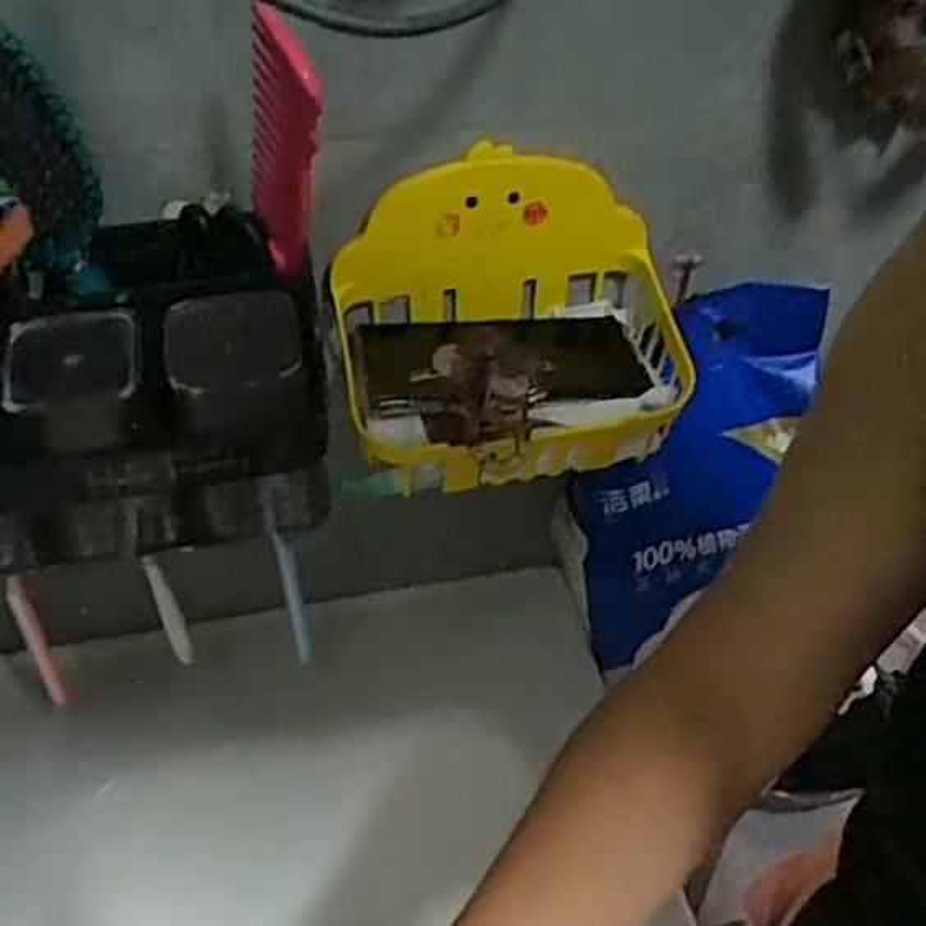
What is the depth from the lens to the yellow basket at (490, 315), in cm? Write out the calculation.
Edge pixels: (336, 333), (682, 335)
Actual size across the line of sight ≈ 19.1 cm
Size in pixels = √((682 - 336)² + (335 - 333)²) = 346 px
Focal length ≈ 990 px
Distance = focal length × actual size / size in pixels = 990 × 19.1 / 346 = 54.7 cm
